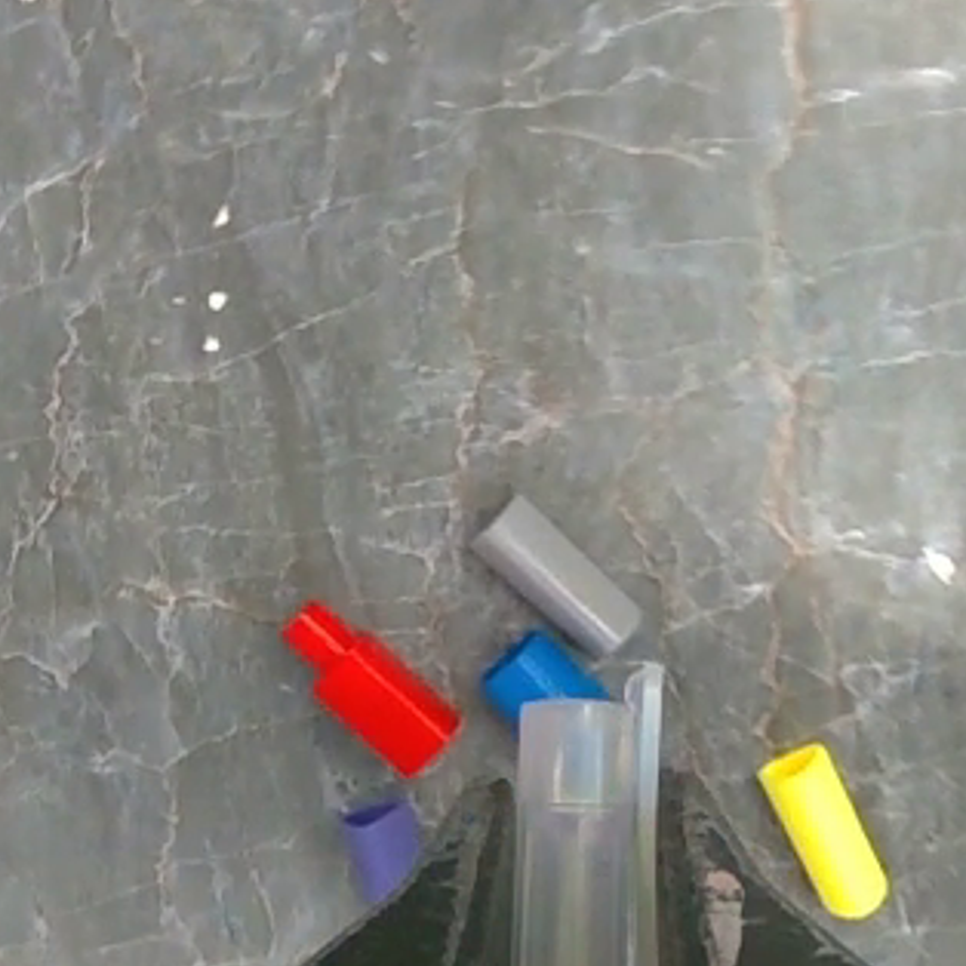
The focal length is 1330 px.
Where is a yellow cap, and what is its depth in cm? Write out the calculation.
Location: (798, 776)
Edge pixels: (789, 755), (867, 912)
Size in the image = √((867 - 789)² + (912 - 755)²) = 175 px
True size ≈ 3.2 cm
Distance from the camera = focal length · true size / size in the image = 1330 · 3.2 / 175 = 24.3 cm
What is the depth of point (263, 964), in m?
0.253
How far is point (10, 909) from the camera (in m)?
0.250
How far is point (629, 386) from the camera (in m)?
0.227
